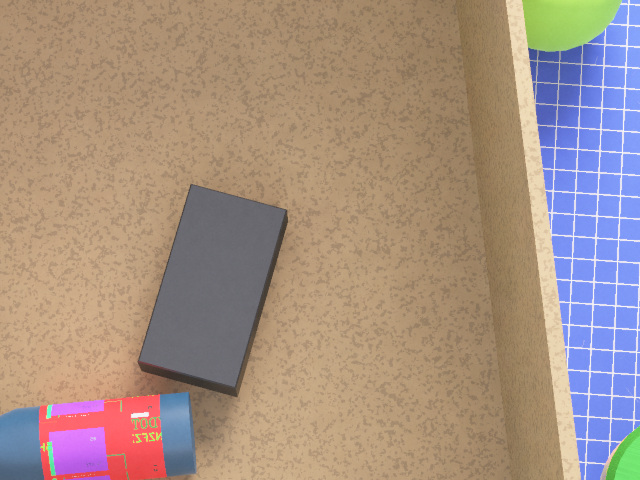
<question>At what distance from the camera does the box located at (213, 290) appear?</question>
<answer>about 1.146 metres</answer>
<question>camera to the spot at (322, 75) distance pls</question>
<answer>about 1.204 metres</answer>
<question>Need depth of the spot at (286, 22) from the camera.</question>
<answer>about 1.211 metres</answer>
